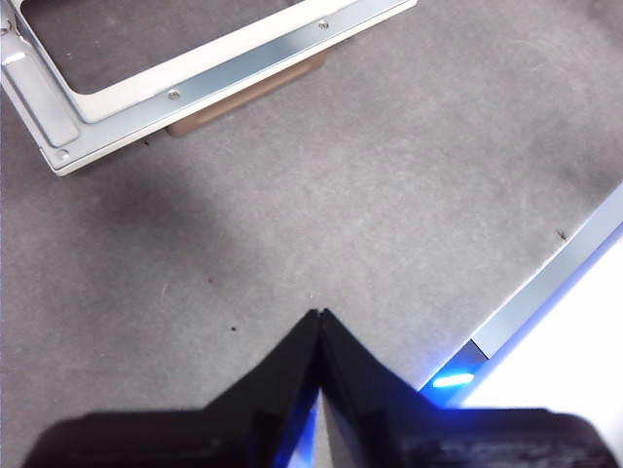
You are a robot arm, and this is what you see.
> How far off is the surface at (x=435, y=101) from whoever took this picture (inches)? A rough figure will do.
15 inches
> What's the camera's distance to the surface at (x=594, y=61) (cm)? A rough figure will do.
42 centimeters
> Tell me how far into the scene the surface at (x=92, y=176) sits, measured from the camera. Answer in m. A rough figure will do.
0.31 meters
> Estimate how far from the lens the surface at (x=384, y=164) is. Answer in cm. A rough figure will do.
35 centimeters
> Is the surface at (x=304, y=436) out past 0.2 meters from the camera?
no
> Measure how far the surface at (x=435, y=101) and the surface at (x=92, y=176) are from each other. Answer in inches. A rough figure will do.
11 inches
